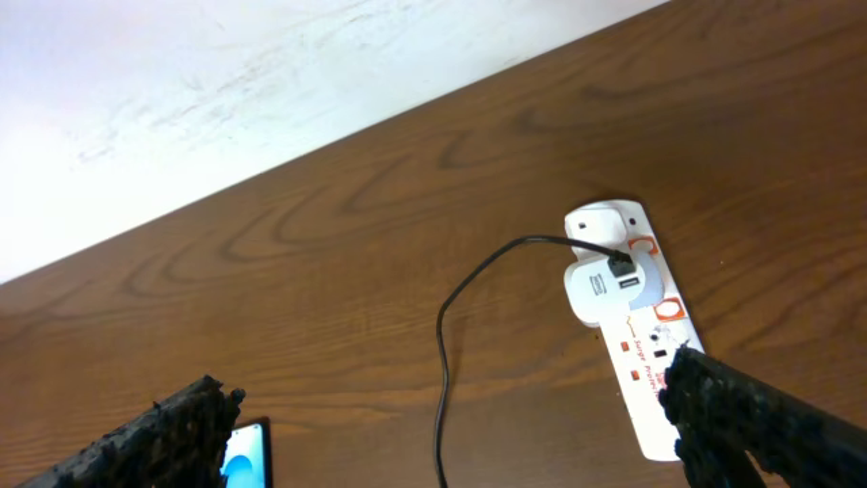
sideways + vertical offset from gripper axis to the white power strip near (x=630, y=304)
14.7 cm right, then 10.5 cm down
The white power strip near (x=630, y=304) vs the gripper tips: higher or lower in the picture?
higher
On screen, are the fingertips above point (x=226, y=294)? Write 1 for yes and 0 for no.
0
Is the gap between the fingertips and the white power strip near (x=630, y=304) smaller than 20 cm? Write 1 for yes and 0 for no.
0
